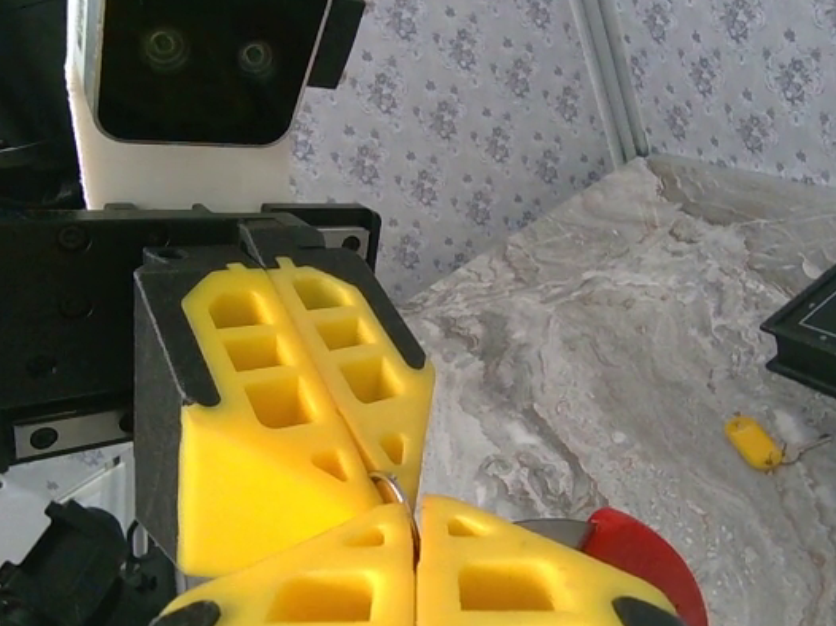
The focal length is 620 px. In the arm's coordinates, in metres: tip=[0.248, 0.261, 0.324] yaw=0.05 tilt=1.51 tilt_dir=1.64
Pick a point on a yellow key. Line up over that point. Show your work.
Yellow key: at (744, 431)
Going straight down, the gripper lands: below the image
Gap right in the image ≈ 0.135 m
Gap up in the image ≈ 0.267 m
Image right, in the arm's axes = (cos(yaw), sin(yaw)) = (cos(0.05), sin(0.05)) = (0.999, 0.050)
Image up, in the arm's axes = (-sin(yaw), cos(yaw)) = (-0.050, 0.999)
Move = gap right · image right + gap up · image up = 0.135 · (0.999, 0.050) + 0.267 · (-0.050, 0.999) = (0.122, 0.273) m
New position = tip + move = (0.248, 0.261) + (0.122, 0.273) = (0.370, 0.534) m
Distance to move = √(0.122² + 0.273²) = 0.299 m
Lined up to begin with (within 0.02 m)? 0.299 ≥ 0.02, so no
